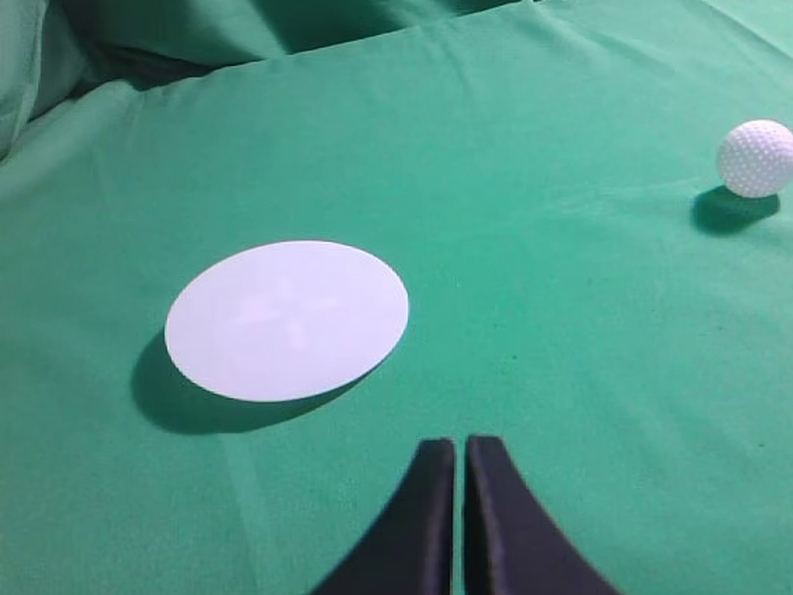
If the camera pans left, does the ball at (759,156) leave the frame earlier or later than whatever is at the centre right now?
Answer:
earlier
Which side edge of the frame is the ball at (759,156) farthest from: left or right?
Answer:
left
